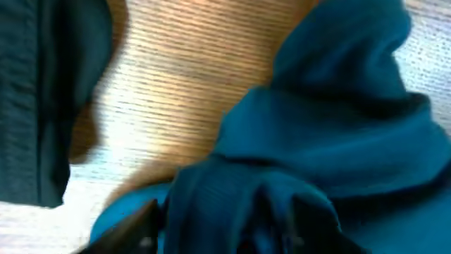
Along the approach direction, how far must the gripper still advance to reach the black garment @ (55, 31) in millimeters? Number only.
10
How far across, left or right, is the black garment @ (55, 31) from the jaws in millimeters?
left 55
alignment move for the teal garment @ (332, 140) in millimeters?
right 39, up 33
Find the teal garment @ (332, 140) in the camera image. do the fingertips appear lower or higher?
lower
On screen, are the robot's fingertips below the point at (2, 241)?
no
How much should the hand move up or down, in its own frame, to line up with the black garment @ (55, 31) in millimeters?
up 68
